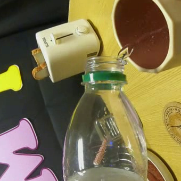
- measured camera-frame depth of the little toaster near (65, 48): 42.8cm
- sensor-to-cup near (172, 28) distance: 9.5cm
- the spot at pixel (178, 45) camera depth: 10.5cm
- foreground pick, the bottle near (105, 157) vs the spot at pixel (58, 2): the bottle near (105, 157)
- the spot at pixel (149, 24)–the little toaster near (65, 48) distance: 29.8cm
